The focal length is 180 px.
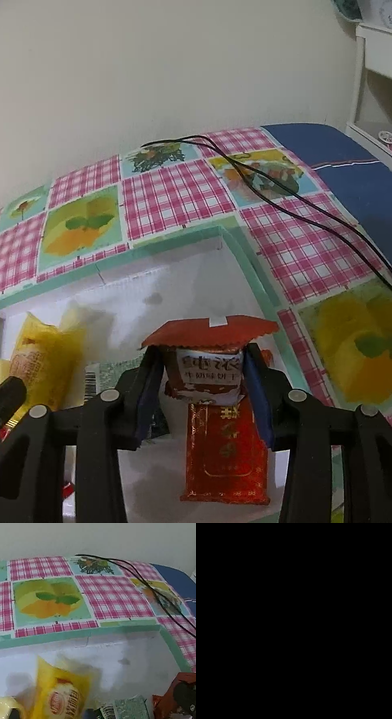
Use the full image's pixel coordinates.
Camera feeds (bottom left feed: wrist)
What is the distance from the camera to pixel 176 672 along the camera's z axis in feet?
0.795

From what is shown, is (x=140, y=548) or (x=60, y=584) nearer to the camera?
(x=60, y=584)

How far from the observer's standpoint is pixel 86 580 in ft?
1.145

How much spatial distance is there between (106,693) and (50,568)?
0.271 metres

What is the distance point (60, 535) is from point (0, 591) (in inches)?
8.06

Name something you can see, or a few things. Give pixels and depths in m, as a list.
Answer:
- yellow bread packet (62, 709): 0.126 m
- pale round snack (2, 711): 0.121 m

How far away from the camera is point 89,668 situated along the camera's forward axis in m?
0.214

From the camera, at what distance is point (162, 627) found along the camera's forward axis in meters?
0.270

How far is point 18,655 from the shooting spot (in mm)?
199

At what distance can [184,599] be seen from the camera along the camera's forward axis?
42.7 centimetres

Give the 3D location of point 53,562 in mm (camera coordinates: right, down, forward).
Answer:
(-90, -131, 375)

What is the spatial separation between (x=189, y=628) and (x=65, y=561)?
0.297 metres

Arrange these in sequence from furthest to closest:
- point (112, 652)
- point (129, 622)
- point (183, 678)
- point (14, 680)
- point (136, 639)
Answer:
point (129, 622) → point (136, 639) → point (112, 652) → point (14, 680) → point (183, 678)

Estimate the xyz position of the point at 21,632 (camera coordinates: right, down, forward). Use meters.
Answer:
(-0.105, 0.014, 0.231)

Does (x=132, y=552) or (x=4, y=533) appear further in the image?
(x=132, y=552)

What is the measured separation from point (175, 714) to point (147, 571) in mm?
378

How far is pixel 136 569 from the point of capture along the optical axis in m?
0.449

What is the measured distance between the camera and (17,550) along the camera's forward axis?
0.365 m
